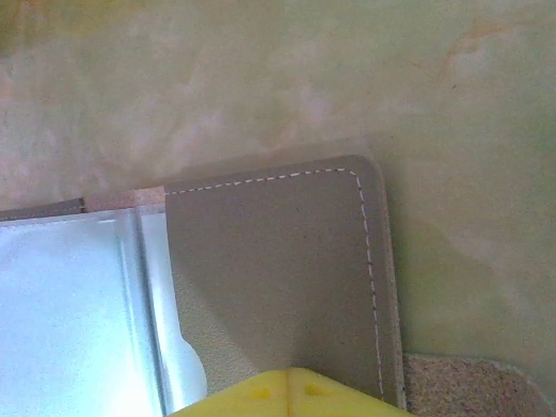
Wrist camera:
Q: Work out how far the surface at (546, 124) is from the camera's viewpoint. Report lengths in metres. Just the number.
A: 0.068
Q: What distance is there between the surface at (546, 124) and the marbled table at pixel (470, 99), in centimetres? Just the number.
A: 1.3
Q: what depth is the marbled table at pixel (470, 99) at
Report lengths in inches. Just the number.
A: 2.9
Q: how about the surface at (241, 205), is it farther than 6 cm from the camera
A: Yes
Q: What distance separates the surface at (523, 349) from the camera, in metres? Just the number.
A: 0.071
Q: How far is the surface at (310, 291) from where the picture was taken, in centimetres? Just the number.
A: 9.0
